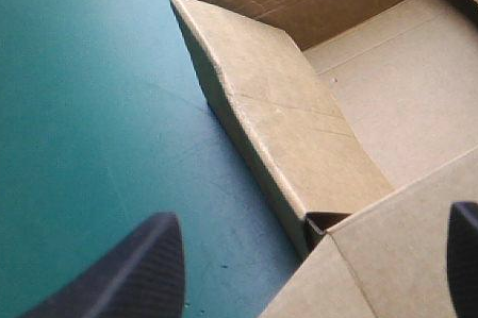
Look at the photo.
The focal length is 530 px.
Q1. Determine whether the box @ (383, 90) is positioned to the right of the gripper in the frame.
[A] No
[B] Yes
A1. B

Q2. What is the depth gap between the gripper fingertips and the box @ (383, 90), along the approach direction only?
[A] 286 mm
[B] 873 mm
[C] 500 mm
A2. A

